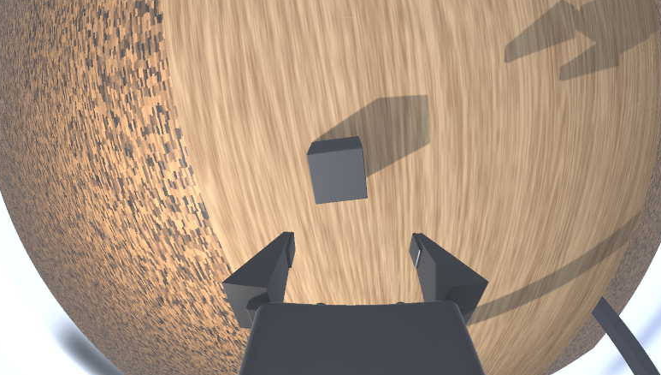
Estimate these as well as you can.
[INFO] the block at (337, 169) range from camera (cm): 24.2
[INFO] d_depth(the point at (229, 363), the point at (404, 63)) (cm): 145.2
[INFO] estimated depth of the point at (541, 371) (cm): 63.9
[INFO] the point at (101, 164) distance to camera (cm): 100.8
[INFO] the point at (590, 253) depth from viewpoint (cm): 35.4
